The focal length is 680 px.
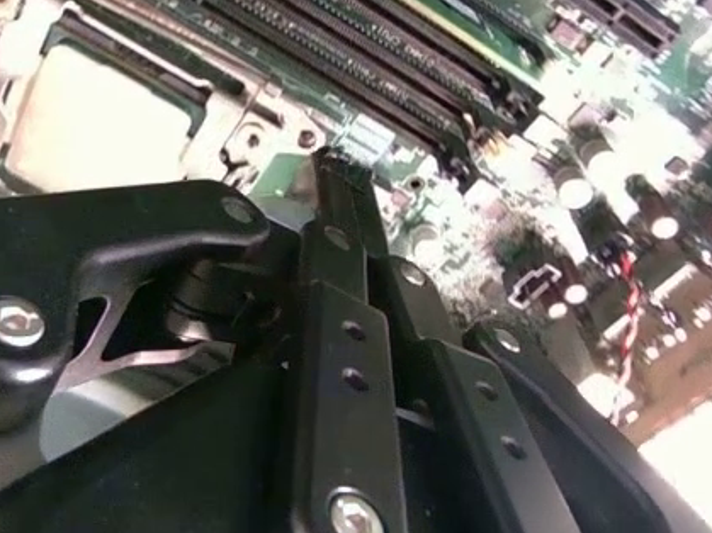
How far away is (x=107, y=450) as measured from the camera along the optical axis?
0.07 metres

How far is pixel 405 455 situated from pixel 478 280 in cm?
12.3

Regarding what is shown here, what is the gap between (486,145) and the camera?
16.0 cm

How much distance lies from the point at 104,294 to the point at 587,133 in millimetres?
131

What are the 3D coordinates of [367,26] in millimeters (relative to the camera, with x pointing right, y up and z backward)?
(3, 57, -158)

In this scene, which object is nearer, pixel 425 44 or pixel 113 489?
pixel 113 489

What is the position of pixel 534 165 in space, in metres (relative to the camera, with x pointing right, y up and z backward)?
(0.046, 0.027, -0.182)

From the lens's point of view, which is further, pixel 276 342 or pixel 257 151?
pixel 257 151

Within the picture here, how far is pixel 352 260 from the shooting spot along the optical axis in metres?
0.12

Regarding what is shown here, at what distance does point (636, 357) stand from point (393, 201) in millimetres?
82

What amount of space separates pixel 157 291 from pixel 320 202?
0.04m

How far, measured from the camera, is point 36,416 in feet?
0.24

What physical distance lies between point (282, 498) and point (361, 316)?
0.04 m

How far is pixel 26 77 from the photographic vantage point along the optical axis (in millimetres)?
157

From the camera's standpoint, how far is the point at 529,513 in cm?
7.8

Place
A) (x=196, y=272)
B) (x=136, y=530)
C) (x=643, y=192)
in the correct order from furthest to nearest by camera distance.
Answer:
1. (x=643, y=192)
2. (x=196, y=272)
3. (x=136, y=530)

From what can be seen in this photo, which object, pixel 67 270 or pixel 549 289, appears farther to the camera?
pixel 549 289

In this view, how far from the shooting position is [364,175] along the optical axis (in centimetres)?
16.0

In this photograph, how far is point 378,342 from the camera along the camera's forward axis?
0.10 metres

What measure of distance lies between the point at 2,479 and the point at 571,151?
154 mm

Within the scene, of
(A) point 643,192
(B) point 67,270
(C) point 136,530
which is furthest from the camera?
(A) point 643,192

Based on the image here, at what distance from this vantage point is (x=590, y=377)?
0.19 metres

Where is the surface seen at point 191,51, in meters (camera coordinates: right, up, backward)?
(-0.040, 0.053, -0.160)
